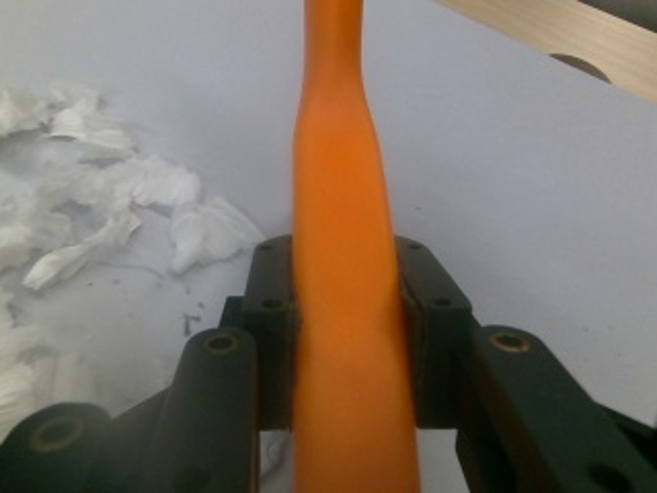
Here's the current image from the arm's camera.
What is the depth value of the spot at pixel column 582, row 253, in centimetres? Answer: 19 centimetres
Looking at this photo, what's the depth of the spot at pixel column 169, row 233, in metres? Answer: 0.17 metres
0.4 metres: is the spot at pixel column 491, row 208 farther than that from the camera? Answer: Nope
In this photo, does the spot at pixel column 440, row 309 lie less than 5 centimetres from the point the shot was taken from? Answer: Nope
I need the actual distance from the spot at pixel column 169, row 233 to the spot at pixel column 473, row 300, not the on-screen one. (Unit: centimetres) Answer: 12 centimetres
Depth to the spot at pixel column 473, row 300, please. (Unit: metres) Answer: 0.17 metres
